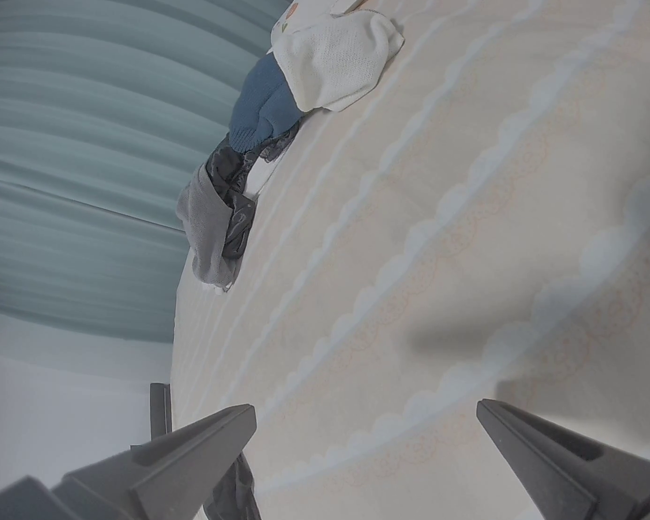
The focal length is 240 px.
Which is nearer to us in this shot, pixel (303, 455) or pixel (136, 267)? pixel (303, 455)
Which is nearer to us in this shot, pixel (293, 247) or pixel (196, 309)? pixel (293, 247)
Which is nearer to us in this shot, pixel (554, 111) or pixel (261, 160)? pixel (554, 111)
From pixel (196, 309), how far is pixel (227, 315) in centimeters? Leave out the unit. 40.5
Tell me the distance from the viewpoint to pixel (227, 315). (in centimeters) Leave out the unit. 41.9
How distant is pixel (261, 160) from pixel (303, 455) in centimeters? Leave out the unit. 43.0
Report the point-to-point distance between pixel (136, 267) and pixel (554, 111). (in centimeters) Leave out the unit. 233.5
